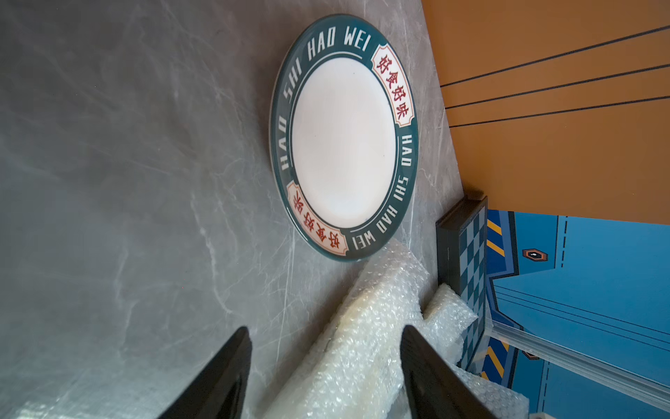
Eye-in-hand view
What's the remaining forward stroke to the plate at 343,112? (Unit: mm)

around 172 millimeters

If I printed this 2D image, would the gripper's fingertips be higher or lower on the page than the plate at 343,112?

lower

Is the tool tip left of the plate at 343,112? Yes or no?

yes

